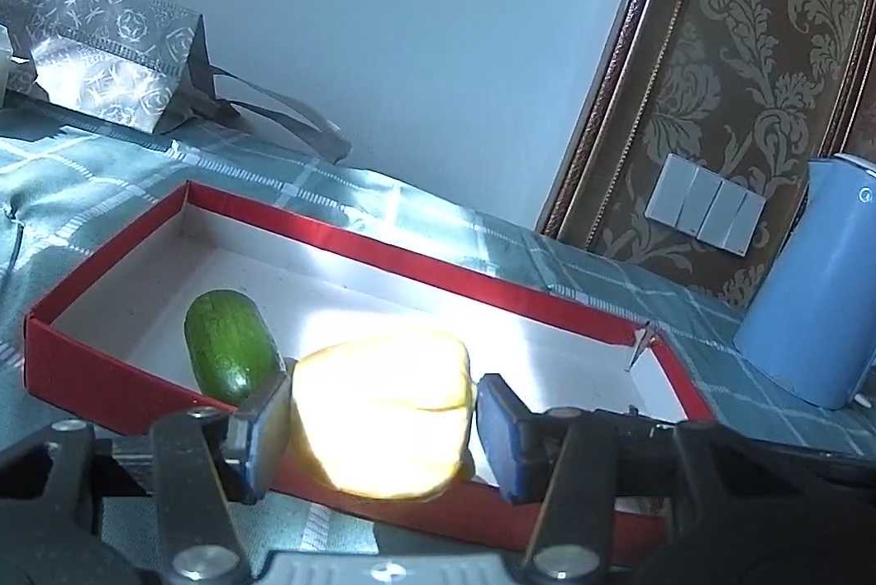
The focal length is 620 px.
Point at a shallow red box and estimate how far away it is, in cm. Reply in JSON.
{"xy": [110, 371], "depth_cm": 18.6}
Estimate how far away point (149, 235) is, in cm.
30.4
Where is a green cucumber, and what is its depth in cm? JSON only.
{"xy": [230, 347], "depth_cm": 20.6}
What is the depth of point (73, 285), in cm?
22.3
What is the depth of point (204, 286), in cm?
31.5
